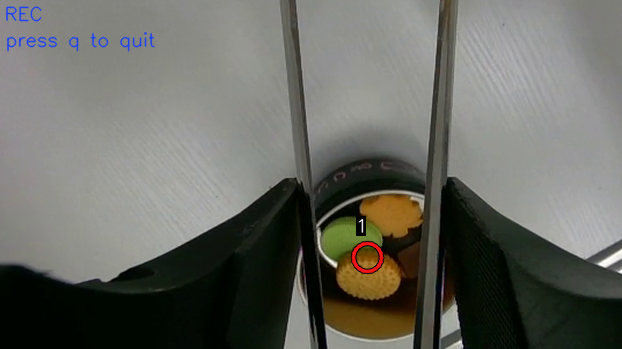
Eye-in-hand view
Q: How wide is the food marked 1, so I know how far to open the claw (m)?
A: roughly 0.048 meters
